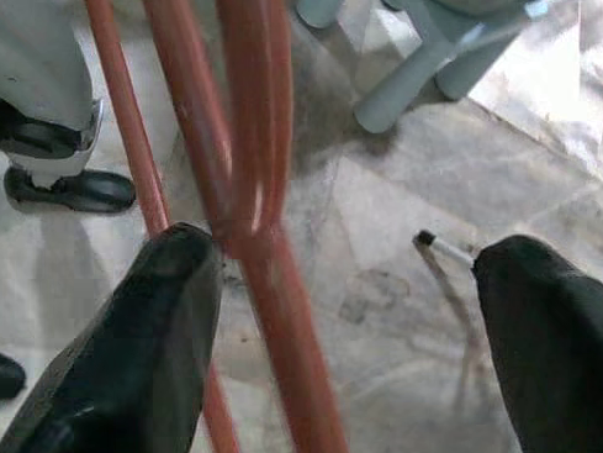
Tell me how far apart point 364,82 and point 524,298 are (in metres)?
1.00

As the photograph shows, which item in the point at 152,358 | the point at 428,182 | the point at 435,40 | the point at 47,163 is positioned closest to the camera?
the point at 152,358

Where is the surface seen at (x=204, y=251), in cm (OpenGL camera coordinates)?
(-1.7, -0.4, -8.7)

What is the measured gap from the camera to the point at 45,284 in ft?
2.38

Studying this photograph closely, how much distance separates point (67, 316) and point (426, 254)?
0.64 metres

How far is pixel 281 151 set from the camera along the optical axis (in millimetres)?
113

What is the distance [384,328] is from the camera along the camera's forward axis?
91.4cm

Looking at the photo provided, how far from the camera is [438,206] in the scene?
1018 millimetres

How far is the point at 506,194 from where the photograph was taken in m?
1.09

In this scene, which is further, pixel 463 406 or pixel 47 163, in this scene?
pixel 463 406

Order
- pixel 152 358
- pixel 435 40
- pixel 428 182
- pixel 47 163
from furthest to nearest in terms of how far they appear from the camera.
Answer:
pixel 428 182
pixel 435 40
pixel 47 163
pixel 152 358

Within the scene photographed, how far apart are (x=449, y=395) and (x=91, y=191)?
0.72 meters

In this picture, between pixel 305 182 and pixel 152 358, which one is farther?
pixel 305 182

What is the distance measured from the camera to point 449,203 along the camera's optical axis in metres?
1.03

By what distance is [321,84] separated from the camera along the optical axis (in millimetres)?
997

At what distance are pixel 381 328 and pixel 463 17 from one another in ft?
1.80

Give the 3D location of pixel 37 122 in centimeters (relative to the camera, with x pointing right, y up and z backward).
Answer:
(-26.2, 10.2, -50.3)

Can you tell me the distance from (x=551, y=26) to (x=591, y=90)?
0.19 meters

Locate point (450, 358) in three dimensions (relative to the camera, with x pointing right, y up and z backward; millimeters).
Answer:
(284, -252, -946)

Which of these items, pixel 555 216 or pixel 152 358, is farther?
pixel 555 216

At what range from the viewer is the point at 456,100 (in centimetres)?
109.8

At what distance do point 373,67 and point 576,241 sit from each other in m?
0.60

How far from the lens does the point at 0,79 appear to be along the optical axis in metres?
0.38
